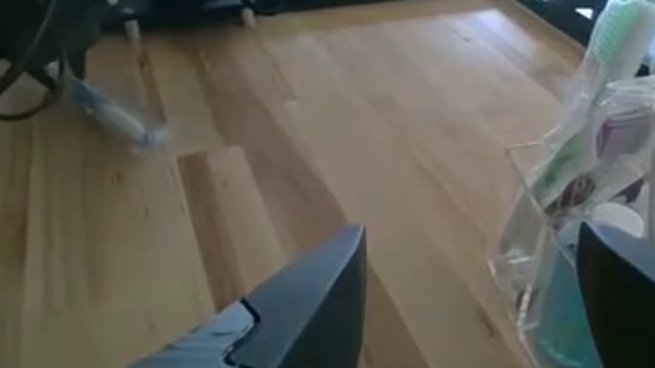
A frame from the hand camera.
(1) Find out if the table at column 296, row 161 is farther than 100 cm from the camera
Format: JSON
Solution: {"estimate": false}
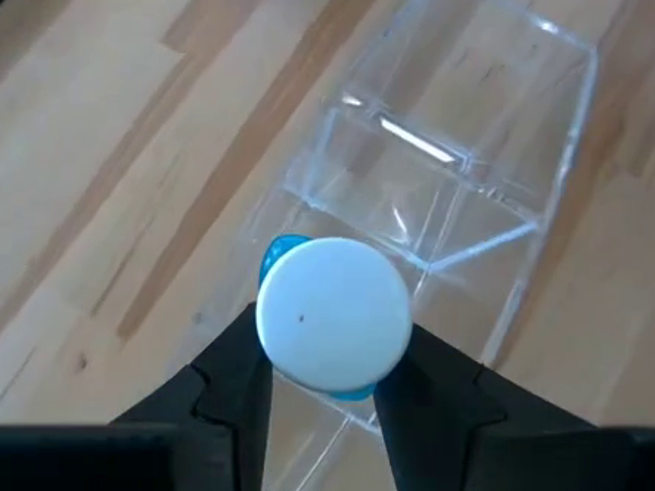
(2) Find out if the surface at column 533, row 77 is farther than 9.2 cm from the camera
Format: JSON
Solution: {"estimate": true}
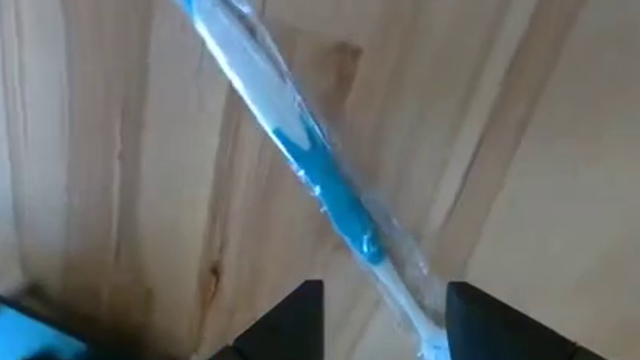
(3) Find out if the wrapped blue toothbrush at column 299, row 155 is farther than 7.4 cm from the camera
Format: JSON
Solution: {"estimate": true}
